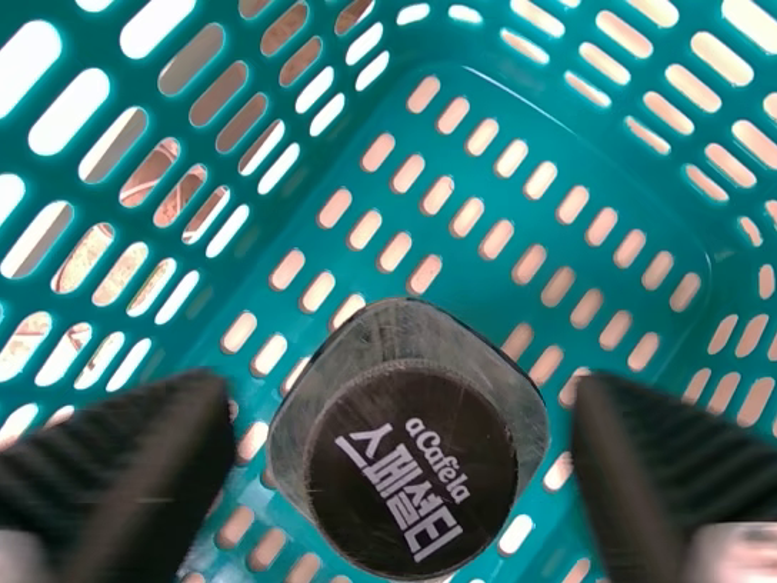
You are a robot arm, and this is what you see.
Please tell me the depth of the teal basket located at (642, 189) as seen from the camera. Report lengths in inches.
Somewhere near 10.9 in.
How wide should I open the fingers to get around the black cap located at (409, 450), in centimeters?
It measures about 3.9 cm.
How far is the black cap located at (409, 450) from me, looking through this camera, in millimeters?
It's roughly 100 mm from the lens.
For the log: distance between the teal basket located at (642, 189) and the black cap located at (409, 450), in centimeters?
Looks like 22.7 cm.
